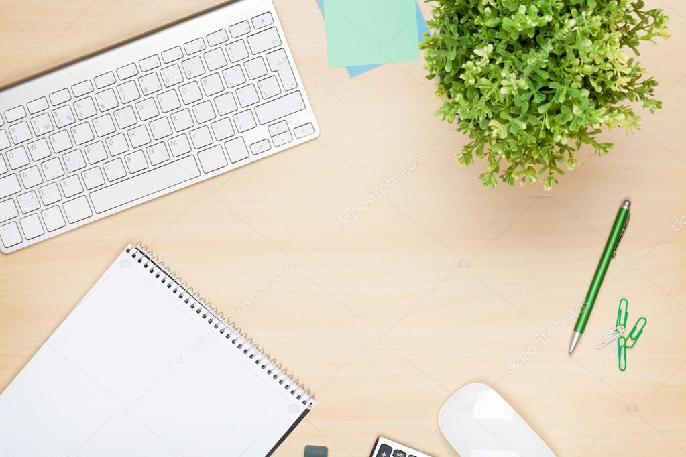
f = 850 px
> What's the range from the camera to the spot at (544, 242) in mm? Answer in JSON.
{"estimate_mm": 724}
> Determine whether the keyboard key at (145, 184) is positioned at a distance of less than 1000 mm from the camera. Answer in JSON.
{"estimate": true}
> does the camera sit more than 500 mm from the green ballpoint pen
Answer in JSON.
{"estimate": true}
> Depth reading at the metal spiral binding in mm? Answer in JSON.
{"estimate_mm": 720}
